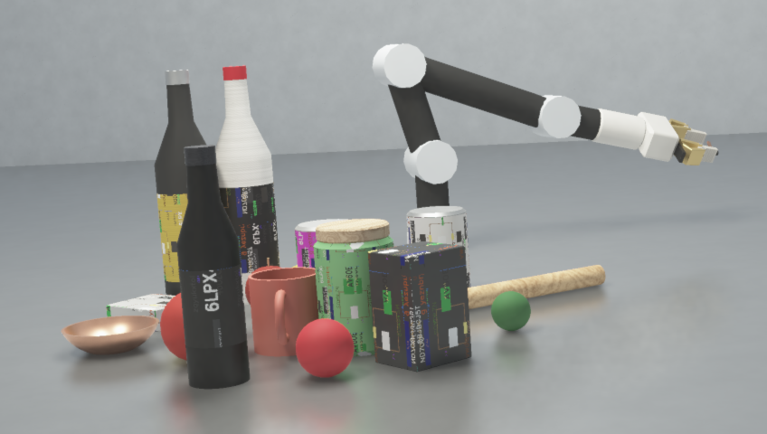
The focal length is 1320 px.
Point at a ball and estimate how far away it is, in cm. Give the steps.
Position in the image: (325, 348)
Endpoints: (304, 327), (345, 368)
Apparent size = sqrt((345 - 304)**2 + (368 - 327)**2) = 58 px
Actual size ~ 5.5 cm
Distance = focal length * actual size / apparent size = 1320 * 5.5 / 58 = 125.2 cm
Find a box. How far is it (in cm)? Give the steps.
Position in the image: (420, 305)
Endpoints: (416, 243), (424, 370)
Apparent size = sqrt((424 - 416)**2 + (370 - 243)**2) = 127 px
Actual size ~ 12.7 cm
Distance = focal length * actual size / apparent size = 1320 * 12.7 / 127 = 132.0 cm
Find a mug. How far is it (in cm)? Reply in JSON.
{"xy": [281, 308], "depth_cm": 134.0}
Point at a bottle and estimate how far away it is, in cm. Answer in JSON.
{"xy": [246, 178], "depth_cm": 166.2}
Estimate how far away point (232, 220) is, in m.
1.670
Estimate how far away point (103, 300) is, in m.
1.776
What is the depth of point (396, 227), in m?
2.293
